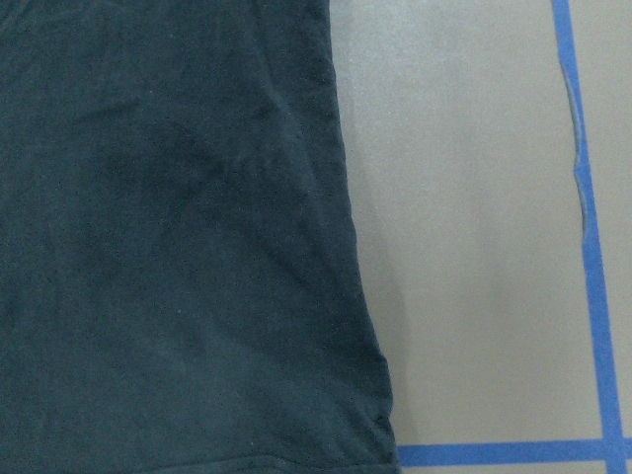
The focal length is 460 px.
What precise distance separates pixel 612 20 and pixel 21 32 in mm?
334

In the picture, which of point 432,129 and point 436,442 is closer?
point 436,442

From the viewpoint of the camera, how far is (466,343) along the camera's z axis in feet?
0.755

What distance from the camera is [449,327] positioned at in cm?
23.2

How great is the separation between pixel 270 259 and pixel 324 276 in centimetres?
2.9

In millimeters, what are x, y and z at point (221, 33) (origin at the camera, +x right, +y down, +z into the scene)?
(-53, -112, 253)

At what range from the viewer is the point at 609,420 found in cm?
22.3

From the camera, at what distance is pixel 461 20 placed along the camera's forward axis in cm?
25.9

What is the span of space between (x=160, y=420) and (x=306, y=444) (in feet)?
0.234

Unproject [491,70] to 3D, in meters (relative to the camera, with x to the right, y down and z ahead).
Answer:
(0.097, -0.092, 0.254)

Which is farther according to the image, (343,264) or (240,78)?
(240,78)

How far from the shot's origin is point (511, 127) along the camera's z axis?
0.816 feet

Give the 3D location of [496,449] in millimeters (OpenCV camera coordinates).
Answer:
(87, 104, 222)

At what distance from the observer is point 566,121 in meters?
0.249

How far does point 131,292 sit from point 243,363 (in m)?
0.067

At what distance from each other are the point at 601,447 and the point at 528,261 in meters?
0.096

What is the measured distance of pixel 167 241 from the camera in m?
0.234

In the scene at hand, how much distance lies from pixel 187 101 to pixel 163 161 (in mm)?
36

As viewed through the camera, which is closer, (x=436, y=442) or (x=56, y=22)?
(x=436, y=442)

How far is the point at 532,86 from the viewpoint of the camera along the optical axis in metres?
0.253

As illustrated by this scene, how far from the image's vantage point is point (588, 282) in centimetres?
23.5
